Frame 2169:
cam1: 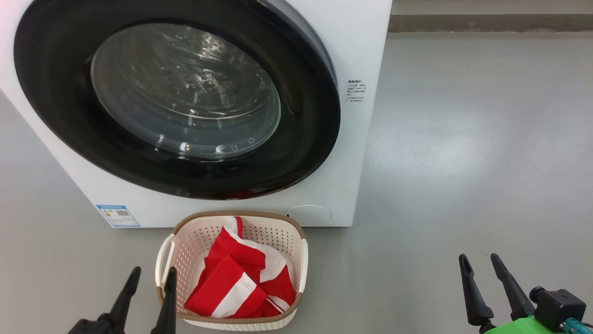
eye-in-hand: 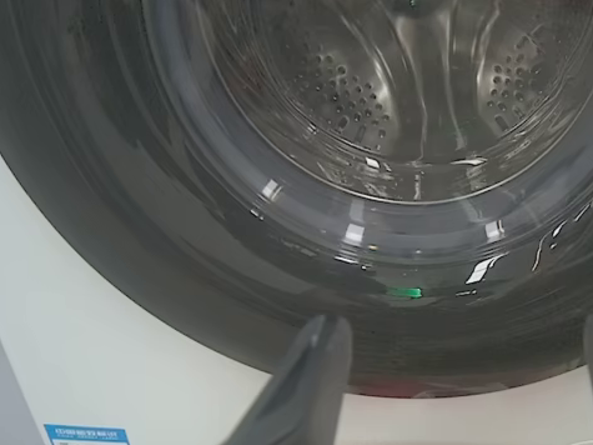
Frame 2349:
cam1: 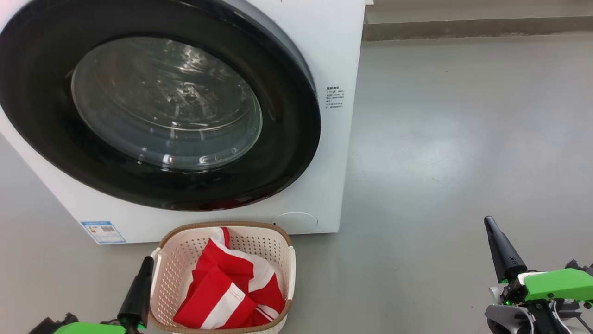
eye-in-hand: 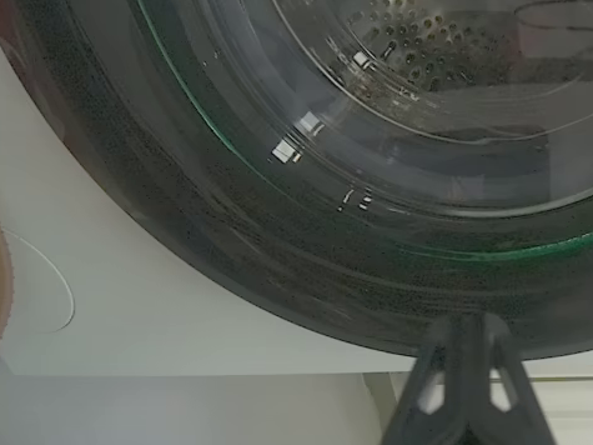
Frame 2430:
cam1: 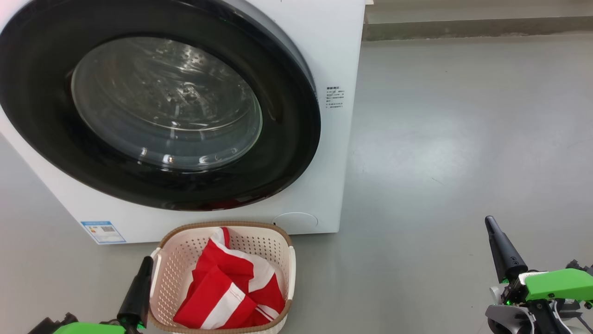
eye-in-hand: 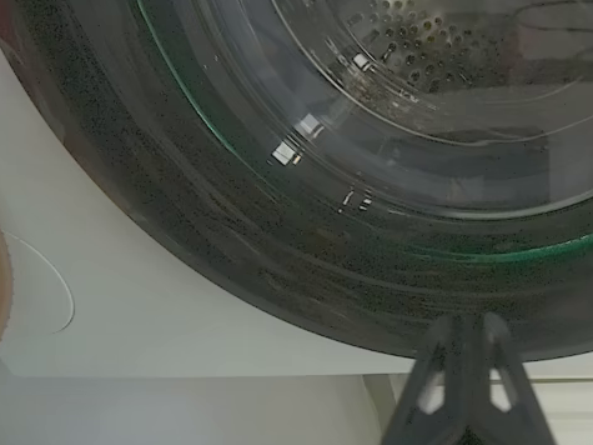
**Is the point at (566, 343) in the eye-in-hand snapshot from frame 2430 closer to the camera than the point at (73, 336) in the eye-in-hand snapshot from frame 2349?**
Yes

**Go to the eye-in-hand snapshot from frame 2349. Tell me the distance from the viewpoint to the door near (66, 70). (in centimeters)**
About 37.3 cm

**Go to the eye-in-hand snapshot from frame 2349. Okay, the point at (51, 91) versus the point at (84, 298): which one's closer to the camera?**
The point at (51, 91)

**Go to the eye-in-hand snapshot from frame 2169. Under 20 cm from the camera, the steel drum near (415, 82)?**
No

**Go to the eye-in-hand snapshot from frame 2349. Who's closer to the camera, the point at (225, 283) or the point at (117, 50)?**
The point at (117, 50)

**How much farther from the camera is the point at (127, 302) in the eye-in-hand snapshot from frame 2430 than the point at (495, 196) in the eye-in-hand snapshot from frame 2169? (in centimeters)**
10.3 cm

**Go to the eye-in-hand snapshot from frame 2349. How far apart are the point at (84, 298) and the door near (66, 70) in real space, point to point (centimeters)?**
About 22.3 cm

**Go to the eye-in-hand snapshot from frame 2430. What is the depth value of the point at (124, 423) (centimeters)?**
About 80.5 cm

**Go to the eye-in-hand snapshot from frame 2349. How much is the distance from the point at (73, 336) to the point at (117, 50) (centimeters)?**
About 29.6 cm

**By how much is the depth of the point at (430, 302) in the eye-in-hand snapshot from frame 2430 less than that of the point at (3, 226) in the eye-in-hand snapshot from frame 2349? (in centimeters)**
12.9 cm

